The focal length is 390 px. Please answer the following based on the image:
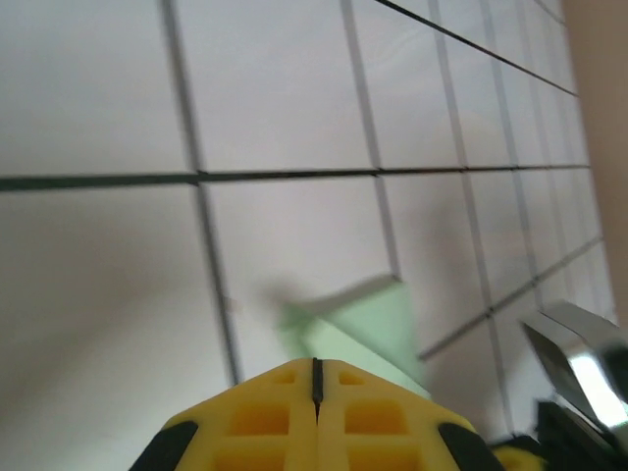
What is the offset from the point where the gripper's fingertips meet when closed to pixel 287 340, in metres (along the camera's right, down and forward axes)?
(-0.011, 0.004, 0.053)

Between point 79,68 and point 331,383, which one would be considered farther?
point 79,68

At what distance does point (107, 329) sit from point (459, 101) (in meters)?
0.264

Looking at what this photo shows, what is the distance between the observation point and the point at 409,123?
0.224 metres

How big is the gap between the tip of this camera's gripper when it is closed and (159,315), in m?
0.053

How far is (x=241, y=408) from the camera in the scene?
0.071 meters

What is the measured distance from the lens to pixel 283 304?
14.7 centimetres

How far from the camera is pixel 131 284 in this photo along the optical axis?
4.36 inches

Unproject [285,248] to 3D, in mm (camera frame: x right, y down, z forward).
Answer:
(-10, 4, 151)

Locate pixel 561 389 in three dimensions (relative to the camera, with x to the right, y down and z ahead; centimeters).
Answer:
(12.0, 7.3, 18.5)

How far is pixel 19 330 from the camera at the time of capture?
0.092 m

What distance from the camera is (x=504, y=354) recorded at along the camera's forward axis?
27.7 cm

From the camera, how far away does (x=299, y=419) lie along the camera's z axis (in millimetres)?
66

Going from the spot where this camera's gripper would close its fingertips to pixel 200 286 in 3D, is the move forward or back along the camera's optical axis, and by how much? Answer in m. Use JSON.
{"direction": "forward", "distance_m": 0.031}

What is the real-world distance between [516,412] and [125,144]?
0.999 feet

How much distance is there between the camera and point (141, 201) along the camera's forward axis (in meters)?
0.115

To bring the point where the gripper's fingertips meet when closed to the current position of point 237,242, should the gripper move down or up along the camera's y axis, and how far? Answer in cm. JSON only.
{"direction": "up", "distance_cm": 3.2}

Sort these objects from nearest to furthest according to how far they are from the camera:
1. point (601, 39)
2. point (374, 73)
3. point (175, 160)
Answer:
point (175, 160)
point (374, 73)
point (601, 39)

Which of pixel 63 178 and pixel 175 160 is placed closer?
pixel 63 178

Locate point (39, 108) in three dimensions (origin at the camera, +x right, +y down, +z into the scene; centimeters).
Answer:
(-7.1, -3.4, 10.0)

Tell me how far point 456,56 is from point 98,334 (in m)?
0.289

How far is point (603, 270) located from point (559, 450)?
1.487 feet

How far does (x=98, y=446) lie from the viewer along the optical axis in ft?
0.329

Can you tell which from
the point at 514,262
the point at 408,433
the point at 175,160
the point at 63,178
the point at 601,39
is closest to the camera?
the point at 408,433

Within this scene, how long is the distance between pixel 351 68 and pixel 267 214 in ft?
0.315

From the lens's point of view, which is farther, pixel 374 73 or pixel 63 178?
pixel 374 73

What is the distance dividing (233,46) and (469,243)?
192mm
